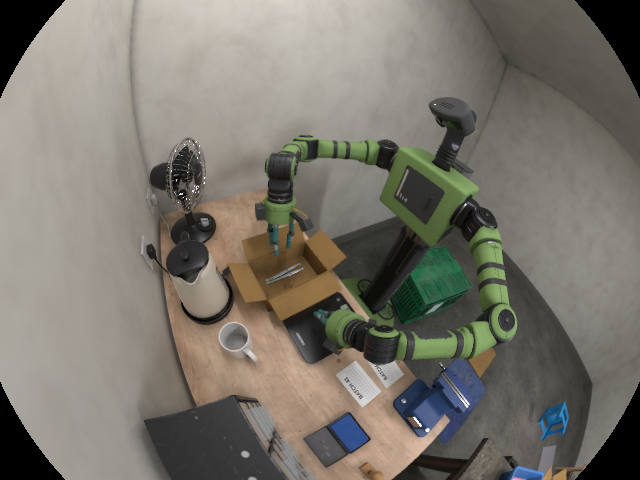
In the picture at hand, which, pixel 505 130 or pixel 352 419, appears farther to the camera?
pixel 505 130

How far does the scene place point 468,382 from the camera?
3.802ft

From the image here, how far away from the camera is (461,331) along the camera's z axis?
330mm

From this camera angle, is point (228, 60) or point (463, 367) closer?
point (228, 60)

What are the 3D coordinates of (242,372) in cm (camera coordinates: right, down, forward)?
(-21.1, 36.1, 46.9)

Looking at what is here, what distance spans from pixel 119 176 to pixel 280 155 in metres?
0.470

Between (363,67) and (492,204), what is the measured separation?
2809mm

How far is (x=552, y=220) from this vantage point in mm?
1568

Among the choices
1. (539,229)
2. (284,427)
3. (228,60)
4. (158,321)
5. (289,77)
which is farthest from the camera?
(539,229)

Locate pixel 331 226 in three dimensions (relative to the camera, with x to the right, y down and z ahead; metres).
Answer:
(0.096, -0.113, 1.764)

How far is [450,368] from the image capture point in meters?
1.257

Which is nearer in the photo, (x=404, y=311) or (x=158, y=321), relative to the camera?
(x=158, y=321)

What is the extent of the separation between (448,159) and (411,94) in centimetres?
104.6

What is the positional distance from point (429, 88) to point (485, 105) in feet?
5.120

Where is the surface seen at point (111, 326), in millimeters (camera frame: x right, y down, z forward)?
(-349, 145, 207)

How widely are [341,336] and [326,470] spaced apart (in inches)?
15.67

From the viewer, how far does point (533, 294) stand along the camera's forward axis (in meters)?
1.954

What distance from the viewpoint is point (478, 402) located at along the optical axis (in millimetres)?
1017

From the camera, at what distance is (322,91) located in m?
0.880

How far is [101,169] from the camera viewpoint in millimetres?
267

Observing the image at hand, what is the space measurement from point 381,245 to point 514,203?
2193 millimetres

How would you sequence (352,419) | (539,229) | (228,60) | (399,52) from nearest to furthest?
(352,419)
(228,60)
(399,52)
(539,229)

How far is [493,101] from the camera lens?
1.772 m
